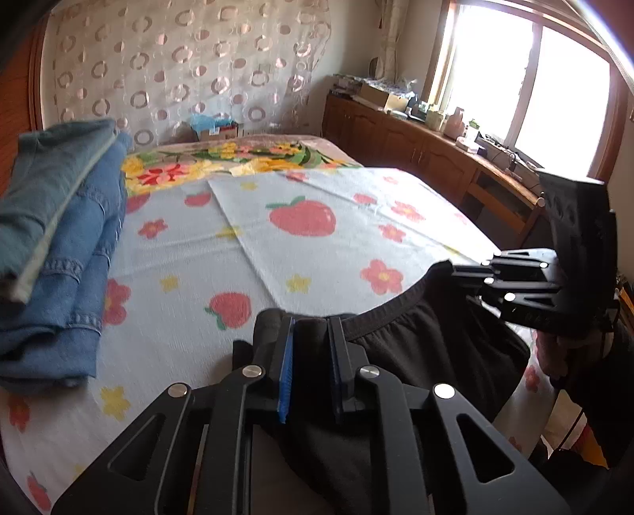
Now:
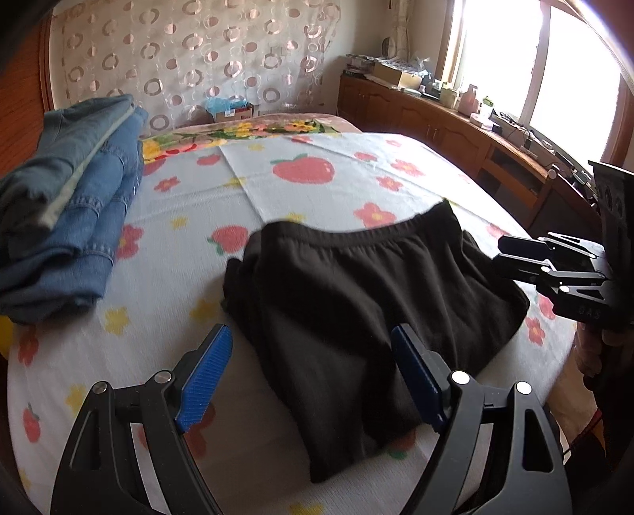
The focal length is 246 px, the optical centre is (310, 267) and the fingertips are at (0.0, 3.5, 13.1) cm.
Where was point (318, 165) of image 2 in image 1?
[318, 211]
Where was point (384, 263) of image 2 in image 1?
[400, 343]
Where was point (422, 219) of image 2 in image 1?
[429, 280]
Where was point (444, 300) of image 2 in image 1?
[453, 371]
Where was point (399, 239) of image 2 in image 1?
[410, 310]
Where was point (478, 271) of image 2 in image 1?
[482, 327]
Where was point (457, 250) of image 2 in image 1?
[465, 311]
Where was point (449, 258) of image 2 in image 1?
[457, 322]
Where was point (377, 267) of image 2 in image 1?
[393, 352]
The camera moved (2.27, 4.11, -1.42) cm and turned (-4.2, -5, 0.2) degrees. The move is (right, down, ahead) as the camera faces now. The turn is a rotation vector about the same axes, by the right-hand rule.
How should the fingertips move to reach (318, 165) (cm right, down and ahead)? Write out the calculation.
Match in image 1: (318, 211)
Lens distortion: too large to triangulate
Estimated depth ~ 28.6 cm
Right of the camera ~ 0.9 cm
Down from the camera ~ -12.6 cm
From the fingertips = (right, down, depth) - fingertips = (0.9, -12.6, 28.6) - (0.0, 3.5, 13.1) = (0.9, -16.1, 15.5) cm
Is that point where the fingertips would close? no
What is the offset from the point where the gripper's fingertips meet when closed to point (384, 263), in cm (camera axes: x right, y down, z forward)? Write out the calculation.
Match in image 1: (400, 343)
Lens distortion: too large to triangulate
Estimated depth ~ 15.3 cm
Right of the camera = (x - centre x) * depth / focal length = (384 - 310) * 15.3 / 246 = 4.6 cm
Down from the camera = (y - centre y) * depth / focal length = (263 - 267) * 15.3 / 246 = -0.2 cm
From the fingertips = (right, down, depth) - fingertips = (4.6, -0.2, 15.3) - (0.0, 3.5, 13.1) = (4.6, -3.7, 2.2) cm
Is that point where the fingertips would close? no
